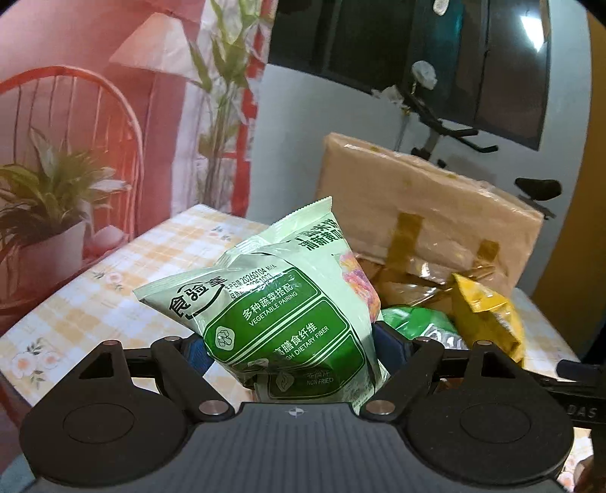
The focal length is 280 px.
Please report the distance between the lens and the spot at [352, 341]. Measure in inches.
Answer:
approximately 4.5 inches
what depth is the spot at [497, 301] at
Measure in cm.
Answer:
approximately 22.9 centimeters
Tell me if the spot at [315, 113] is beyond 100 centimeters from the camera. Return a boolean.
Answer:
true
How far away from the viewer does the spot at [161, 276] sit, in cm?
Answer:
approximately 38.3 centimeters
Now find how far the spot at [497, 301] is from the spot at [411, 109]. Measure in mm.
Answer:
approximately 1756 millimeters
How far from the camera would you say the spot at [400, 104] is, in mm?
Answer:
approximately 1554 millimeters
